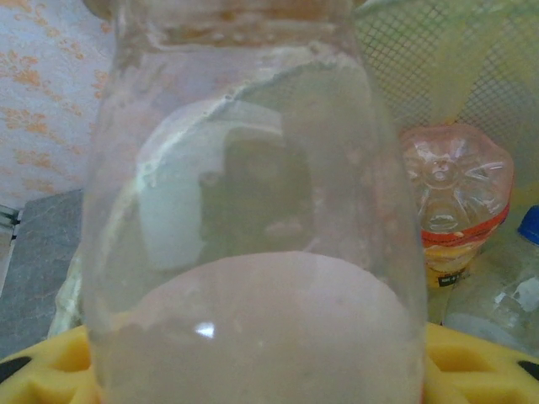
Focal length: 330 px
Drag the orange-labelled bottle at 455,210 horizontally toward the nearest side edge of the frame. Which of its sides is at the front, right or left?
A: left
B: right
Answer: B
If this photo were printed on thin paper, held up to a light and viewed from the back, on which side would the bin at 438,68 be: right or left?
A: left
B: right
Answer: A
